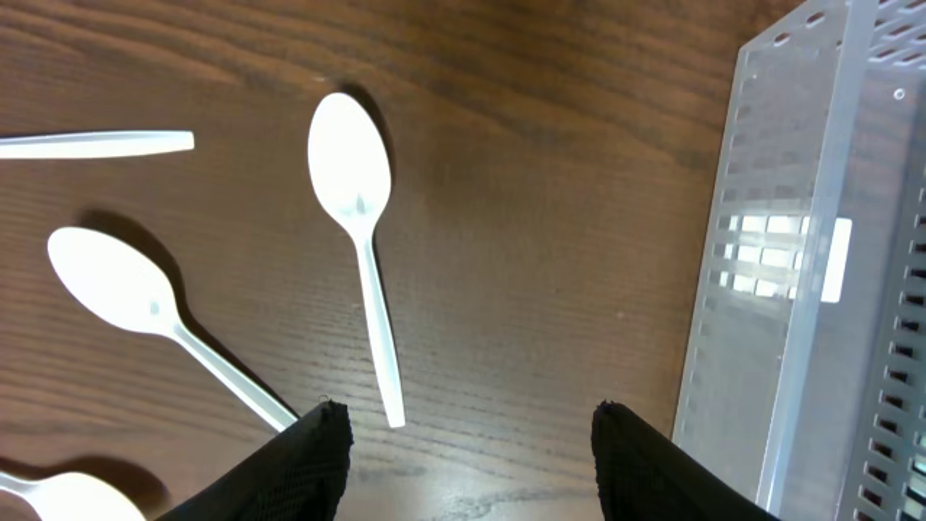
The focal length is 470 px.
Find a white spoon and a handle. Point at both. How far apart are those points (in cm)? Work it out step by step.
White spoon: at (68, 497), depth ≈ 23.9 cm
Handle: at (374, 303), depth ≈ 24.1 cm
Offset in the image plane ≈ 18.6 cm
Depth offset = 24.1 − 23.9 = 0.2 cm
Distance = √(offset in the image plane² + depth offset²) = √(18.6² + 0.2²) = 18.6 cm
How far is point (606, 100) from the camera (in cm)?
23.7
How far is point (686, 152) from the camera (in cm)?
24.3
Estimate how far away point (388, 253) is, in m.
0.239
